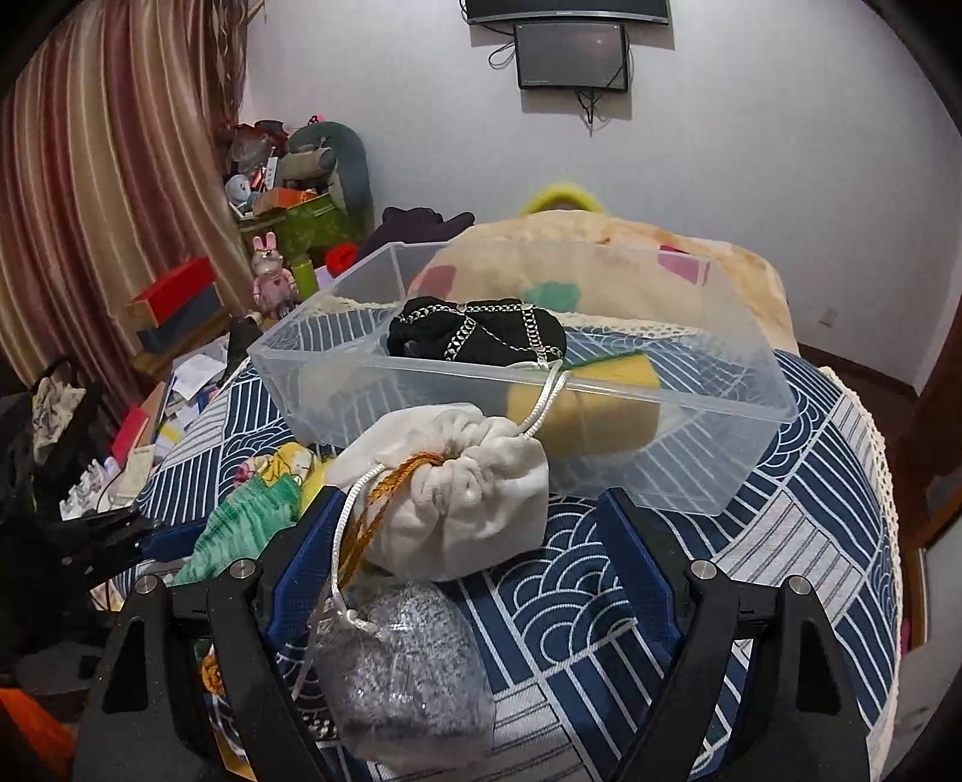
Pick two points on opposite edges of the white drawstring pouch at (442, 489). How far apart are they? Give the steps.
Physical span ≈ 5.8 cm
Opposite edges: (382, 514), (542, 448)
Apparent span = √((542 − 382)² + (514 − 448)²) = 173 px
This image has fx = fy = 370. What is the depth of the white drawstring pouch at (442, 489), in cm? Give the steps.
Distance from the camera = focal length × physical span / apparent span = 370 × 5.8 / 173 = 12.4 cm
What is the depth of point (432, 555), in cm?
12.2
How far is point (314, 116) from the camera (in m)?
1.336
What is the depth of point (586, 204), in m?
1.270
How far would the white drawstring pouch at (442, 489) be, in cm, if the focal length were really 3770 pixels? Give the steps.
Distance from the camera = focal length × physical span / apparent span = 3770 × 5.8 / 173 = 126.4 cm
